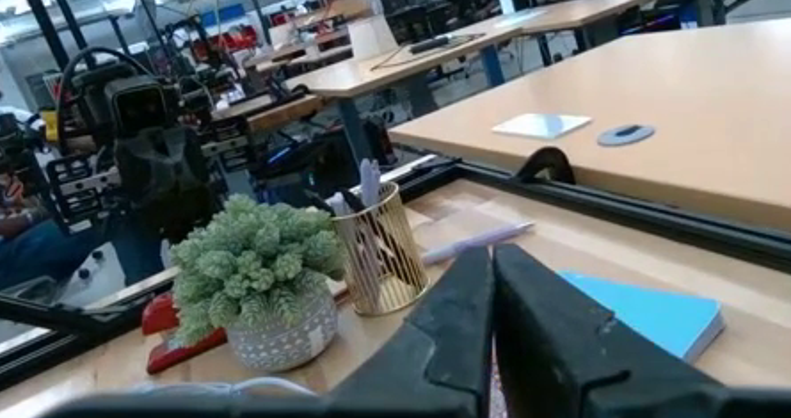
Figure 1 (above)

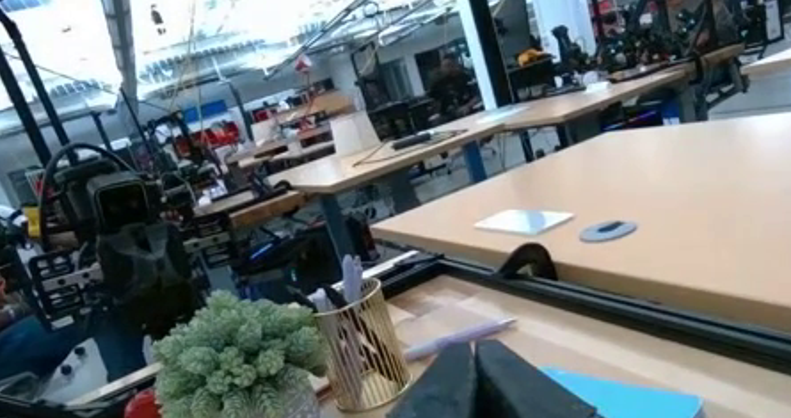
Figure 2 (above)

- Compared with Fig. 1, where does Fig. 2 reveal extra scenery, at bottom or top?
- top
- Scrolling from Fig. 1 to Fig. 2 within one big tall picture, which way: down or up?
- up
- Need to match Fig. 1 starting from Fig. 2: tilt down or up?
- down
